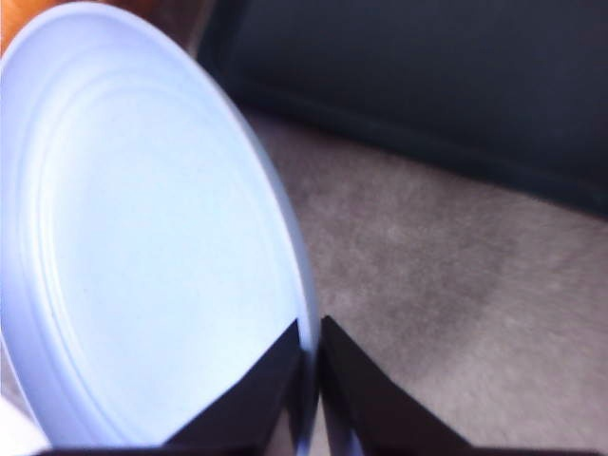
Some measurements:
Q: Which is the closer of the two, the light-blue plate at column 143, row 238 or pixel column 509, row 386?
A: the light-blue plate at column 143, row 238
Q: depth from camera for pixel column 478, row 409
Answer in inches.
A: 7.9 in or so.
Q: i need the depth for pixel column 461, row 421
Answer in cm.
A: Depth: 20.4 cm.
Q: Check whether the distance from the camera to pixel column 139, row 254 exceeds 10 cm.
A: yep
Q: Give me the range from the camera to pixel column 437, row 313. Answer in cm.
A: About 21.3 cm.
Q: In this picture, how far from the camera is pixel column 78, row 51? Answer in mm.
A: Its depth is about 152 mm.
